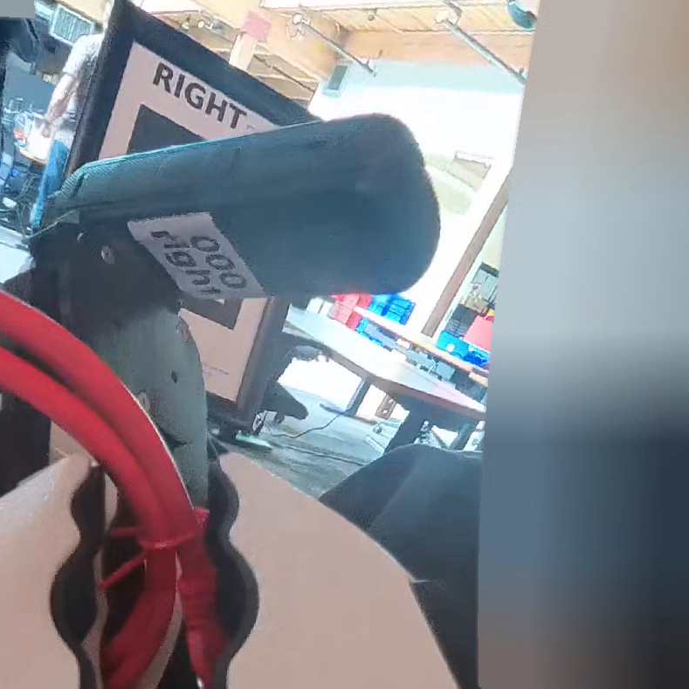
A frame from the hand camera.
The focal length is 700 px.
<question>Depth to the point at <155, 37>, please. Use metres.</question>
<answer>0.672</answer>
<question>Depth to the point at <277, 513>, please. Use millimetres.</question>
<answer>105</answer>
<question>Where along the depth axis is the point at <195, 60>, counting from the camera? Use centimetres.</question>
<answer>69.4</answer>
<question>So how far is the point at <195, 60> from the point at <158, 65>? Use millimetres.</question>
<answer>37</answer>
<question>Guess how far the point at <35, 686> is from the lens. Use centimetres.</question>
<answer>6.6</answer>
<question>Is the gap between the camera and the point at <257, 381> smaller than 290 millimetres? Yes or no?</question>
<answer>no</answer>
